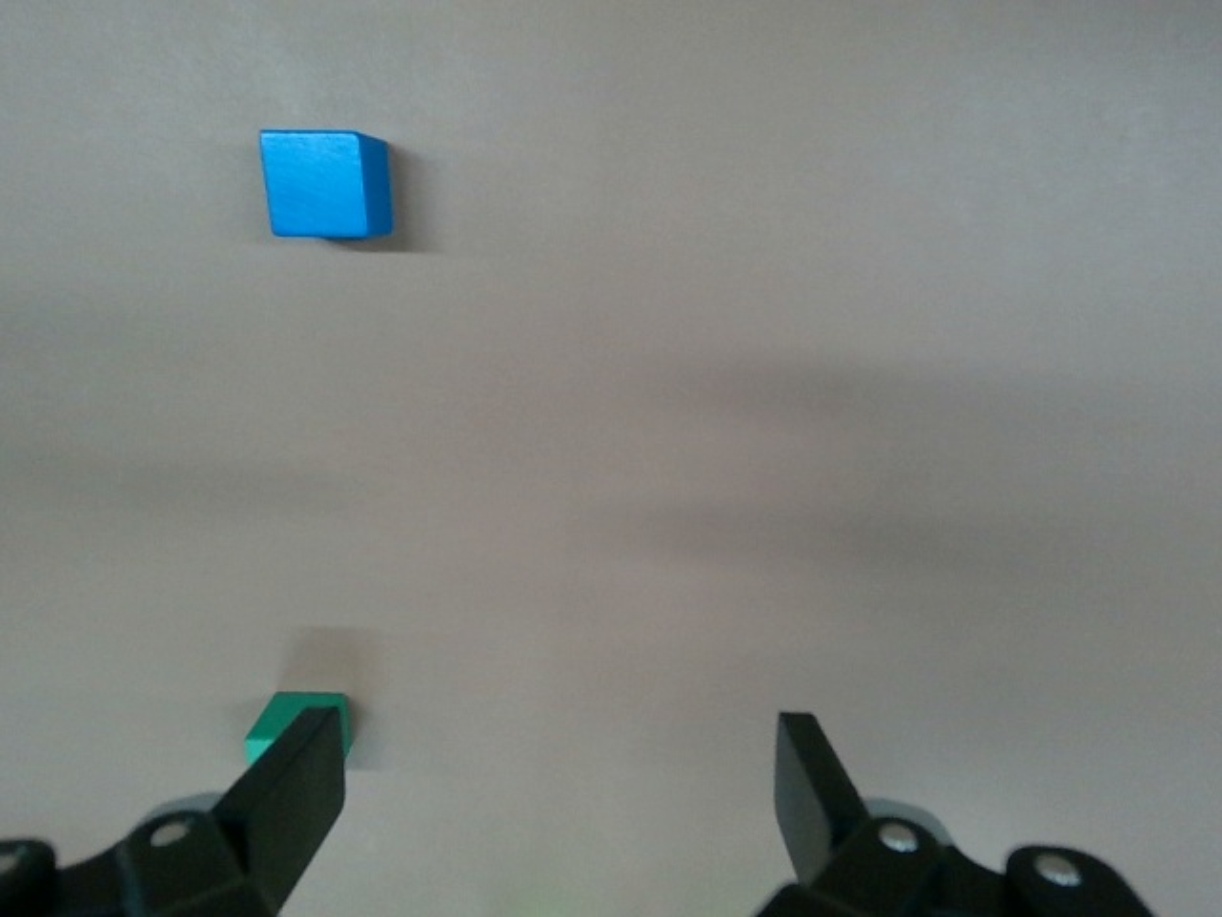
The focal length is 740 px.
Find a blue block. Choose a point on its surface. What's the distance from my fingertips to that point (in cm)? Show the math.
Where the fingertips would meet: pixel (567, 730), depth ≈ 16.4 cm
Blue block: pixel (325, 176), depth ≈ 36.1 cm
Forward = object depth - fingertip depth = 36.1 - 16.4 = 19.7 cm
Right of the fingertips ≈ -13.2 cm
Down from the fingertips ≈ -20.0 cm
Total distance = sqrt(forward^2 + right^2 + down^2) = sqrt(19.7^2 + (-13.2)^2 + (-20.0)^2) = 31.0 cm
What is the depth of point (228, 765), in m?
0.54
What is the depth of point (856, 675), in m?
0.52
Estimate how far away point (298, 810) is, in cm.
12.9
